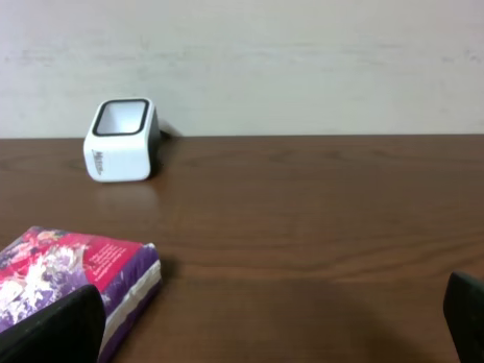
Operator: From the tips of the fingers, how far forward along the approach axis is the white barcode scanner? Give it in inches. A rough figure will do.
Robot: 15
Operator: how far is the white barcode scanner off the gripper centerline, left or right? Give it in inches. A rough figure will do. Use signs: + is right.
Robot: -8
